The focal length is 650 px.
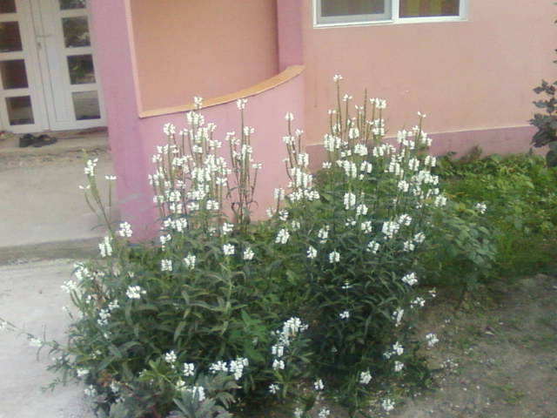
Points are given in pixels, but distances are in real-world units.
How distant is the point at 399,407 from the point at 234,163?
1.59m

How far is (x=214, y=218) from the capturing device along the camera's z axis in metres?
3.33

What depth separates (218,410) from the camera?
2.76 metres

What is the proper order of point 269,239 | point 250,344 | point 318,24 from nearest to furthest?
point 250,344, point 269,239, point 318,24

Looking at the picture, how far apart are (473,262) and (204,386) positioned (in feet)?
6.26

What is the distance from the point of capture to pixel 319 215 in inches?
138

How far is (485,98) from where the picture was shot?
7.07 m

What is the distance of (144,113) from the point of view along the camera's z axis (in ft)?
15.2

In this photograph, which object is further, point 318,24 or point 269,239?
point 318,24

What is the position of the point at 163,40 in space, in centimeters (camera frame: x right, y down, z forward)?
(-119, -174, 673)

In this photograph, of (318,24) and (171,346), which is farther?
(318,24)

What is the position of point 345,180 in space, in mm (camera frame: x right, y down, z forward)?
(371, -156, 3584)

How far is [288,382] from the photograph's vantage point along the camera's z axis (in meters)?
3.12

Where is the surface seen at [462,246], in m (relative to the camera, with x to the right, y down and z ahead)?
(1.08, 0.22, 3.81)

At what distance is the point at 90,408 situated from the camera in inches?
127

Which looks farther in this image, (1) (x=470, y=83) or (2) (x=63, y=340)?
(1) (x=470, y=83)

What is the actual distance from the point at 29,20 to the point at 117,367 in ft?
20.3

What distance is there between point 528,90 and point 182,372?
563 cm

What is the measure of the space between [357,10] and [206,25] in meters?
1.56

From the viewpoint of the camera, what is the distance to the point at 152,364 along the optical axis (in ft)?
9.27

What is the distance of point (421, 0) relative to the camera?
6.80 meters

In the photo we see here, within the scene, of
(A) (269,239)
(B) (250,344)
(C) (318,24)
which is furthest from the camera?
(C) (318,24)

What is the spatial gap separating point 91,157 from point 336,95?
2688 millimetres
